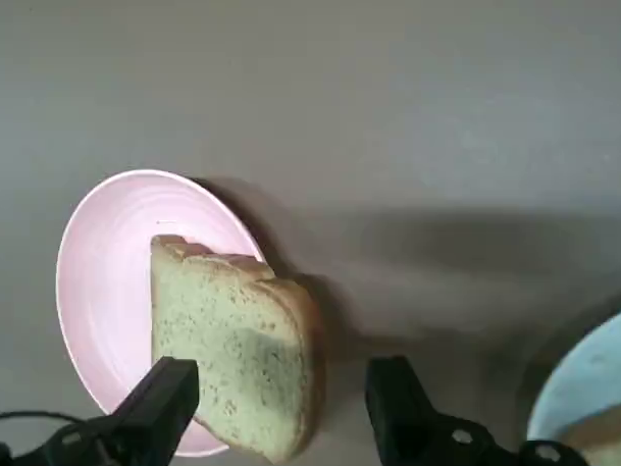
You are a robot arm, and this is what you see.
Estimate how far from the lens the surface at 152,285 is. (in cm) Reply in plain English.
Along the camera's viewing axis, the surface at 152,285 is 26.2 cm out.
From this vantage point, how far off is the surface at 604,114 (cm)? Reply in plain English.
Looking through the camera, the surface at 604,114 is about 17.7 cm away.
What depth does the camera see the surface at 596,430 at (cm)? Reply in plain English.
Relative to the camera, the surface at 596,430 sits at a depth of 17.8 cm.
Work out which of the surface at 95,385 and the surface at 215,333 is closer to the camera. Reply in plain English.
The surface at 95,385 and the surface at 215,333 differ in depth, and the closer of them is the surface at 215,333.
